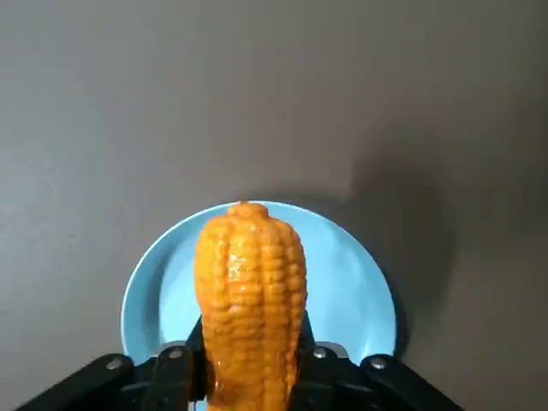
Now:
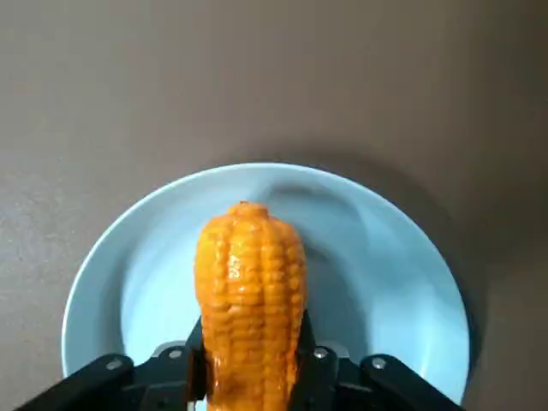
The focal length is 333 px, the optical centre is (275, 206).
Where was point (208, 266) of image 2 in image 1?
moved
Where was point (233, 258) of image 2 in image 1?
moved
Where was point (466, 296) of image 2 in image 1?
[403, 307]
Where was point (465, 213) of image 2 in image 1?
[408, 250]
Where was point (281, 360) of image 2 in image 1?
moved
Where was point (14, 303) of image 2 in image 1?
[86, 271]
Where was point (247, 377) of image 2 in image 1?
moved
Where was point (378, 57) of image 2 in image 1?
[362, 139]
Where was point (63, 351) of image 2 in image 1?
[123, 309]
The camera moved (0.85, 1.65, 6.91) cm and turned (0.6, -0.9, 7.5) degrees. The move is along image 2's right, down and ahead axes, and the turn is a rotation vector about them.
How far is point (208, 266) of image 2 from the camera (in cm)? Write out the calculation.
In image 1: it moved, so can't triangulate
Estimated depth ≈ 11.6 cm
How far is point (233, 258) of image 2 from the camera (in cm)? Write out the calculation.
In image 1: it moved, so can't triangulate
Estimated depth ≈ 11.4 cm
